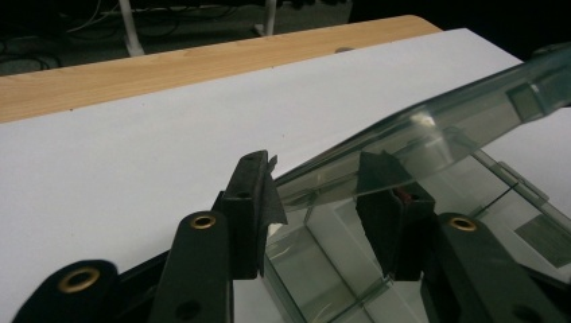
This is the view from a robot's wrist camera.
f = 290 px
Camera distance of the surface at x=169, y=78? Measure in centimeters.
32.6 cm

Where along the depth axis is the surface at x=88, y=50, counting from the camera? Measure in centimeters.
139.2 cm

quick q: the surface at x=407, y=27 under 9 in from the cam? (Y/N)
N

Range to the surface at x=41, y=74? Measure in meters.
0.297 m

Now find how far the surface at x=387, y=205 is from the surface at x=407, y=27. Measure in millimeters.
541 mm

